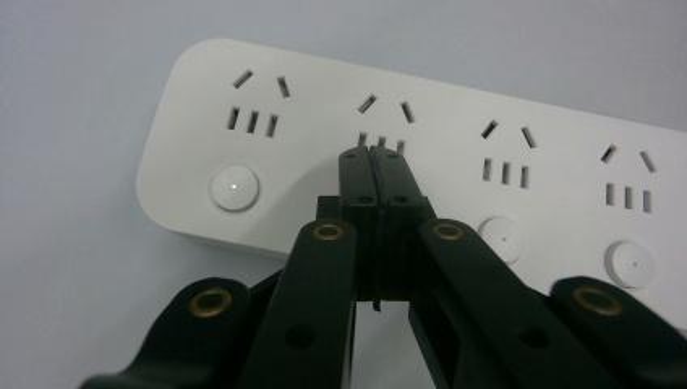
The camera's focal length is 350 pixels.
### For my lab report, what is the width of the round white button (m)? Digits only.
0.014

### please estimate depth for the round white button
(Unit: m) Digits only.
0.108

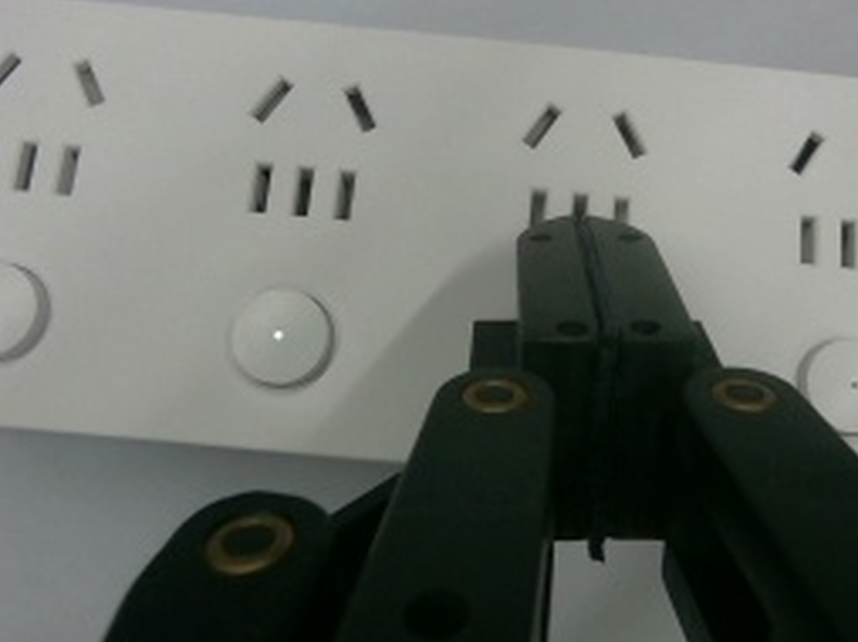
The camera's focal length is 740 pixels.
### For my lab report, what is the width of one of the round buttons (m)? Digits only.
0.015

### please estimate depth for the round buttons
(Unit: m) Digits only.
0.107

